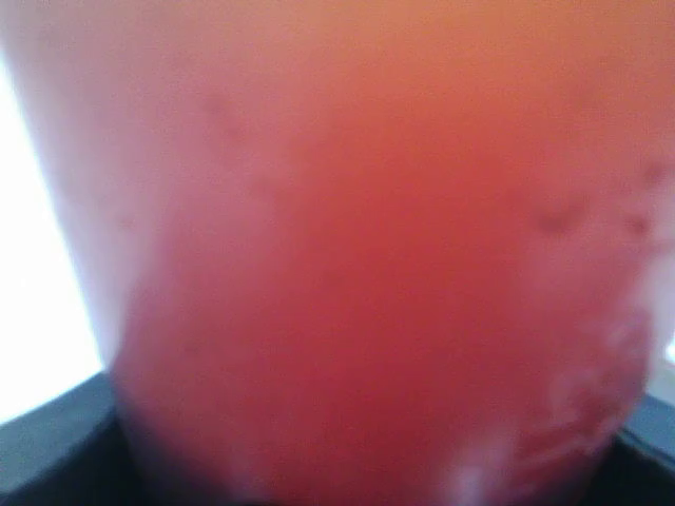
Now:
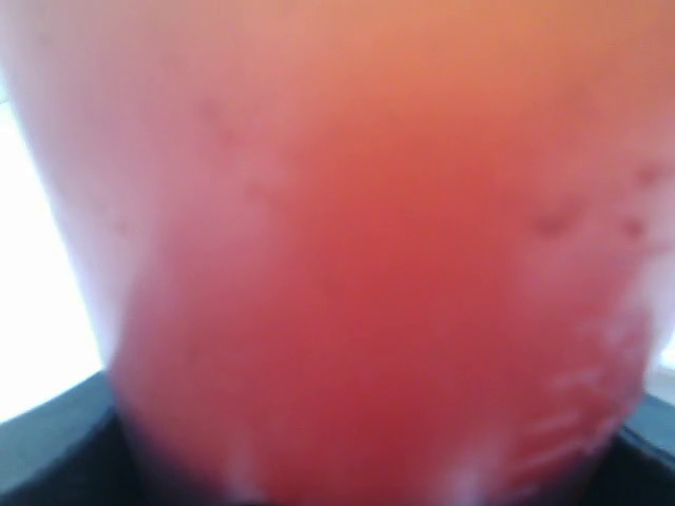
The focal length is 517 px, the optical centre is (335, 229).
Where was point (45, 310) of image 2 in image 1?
[28, 231]
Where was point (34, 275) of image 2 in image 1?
[18, 191]
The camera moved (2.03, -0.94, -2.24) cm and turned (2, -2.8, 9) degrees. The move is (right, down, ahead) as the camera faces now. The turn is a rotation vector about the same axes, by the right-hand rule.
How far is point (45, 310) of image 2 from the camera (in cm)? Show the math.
Match in image 1: (28, 231)
Lens distortion: small
Without the rotation = (28, 231) rotated by (-2, 2.8, -9) degrees = (66, 294)
Disparity in x = 66 - 45 = 21 px
Pixels from centre = 66 - 335 = -269 px
Depth = (focal length * move right - pixels from centre * move ahead) / disparity = (517 * 2.03 - (-269) * (-2.24)) / 21 = (1049.51 - 602.56) / 21 = 446.95 / 21 = 21.3 cm
